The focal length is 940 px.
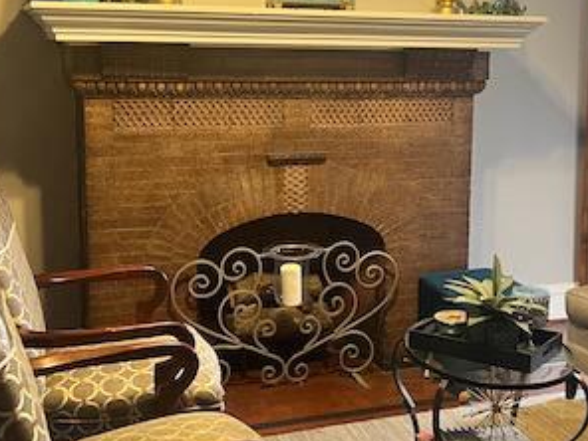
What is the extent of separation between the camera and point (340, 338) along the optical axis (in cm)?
411

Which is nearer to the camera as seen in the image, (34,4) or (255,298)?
(34,4)

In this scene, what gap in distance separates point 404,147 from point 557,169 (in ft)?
3.52

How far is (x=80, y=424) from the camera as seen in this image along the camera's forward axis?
260 centimetres

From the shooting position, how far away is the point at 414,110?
3.95m

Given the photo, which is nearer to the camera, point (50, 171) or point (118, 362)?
point (118, 362)

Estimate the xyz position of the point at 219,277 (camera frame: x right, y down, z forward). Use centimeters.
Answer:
(-29, 22, 382)

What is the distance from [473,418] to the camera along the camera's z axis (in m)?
3.20

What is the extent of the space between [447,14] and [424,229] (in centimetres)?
94

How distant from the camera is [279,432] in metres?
3.45

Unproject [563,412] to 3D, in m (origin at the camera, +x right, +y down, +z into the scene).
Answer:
(1.04, 0.74, 3.56)

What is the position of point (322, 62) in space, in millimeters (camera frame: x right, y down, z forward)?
(118, -643, 3782)

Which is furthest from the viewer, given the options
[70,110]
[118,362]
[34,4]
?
[70,110]

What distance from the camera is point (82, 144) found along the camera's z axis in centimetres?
362

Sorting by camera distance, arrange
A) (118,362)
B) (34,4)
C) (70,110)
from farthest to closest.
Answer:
(70,110) → (34,4) → (118,362)

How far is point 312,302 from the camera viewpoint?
13.3 ft

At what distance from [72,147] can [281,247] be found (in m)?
0.94

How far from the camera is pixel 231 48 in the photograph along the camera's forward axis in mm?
3657

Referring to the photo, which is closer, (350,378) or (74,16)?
(74,16)

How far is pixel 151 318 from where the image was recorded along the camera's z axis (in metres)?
3.54

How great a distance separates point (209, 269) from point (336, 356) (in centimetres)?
68

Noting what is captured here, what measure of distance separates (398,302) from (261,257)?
0.67 meters

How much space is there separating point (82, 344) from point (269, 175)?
135cm
